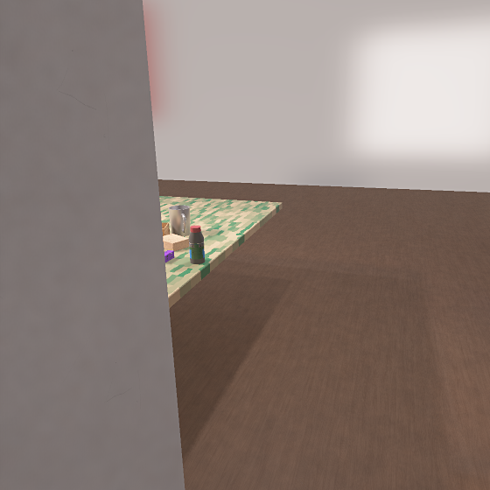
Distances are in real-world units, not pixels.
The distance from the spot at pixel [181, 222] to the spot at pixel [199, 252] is 283 millimetres.
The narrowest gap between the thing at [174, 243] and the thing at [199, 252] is 103 millimetres.
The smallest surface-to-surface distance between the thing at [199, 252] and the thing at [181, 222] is 206 millimetres.
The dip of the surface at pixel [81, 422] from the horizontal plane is 90°.
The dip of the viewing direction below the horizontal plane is 18°.
